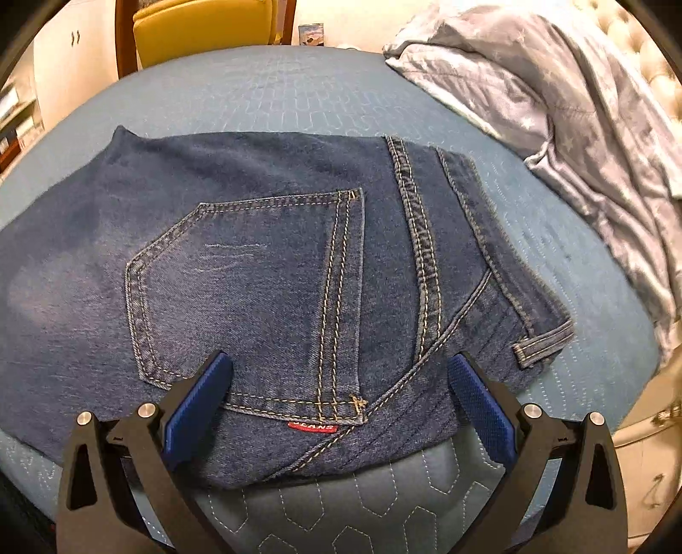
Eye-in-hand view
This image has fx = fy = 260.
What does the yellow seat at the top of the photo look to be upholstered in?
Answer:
Leather or imitation leather
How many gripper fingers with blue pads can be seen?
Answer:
Two
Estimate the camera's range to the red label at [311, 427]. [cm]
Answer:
Approx. 9.6 centimetres
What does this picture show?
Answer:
A gripper is held over a folded pair of blue jeans lying on a blue quilted surface, with crumpled grey bedding to the right and a yellow chair behind.
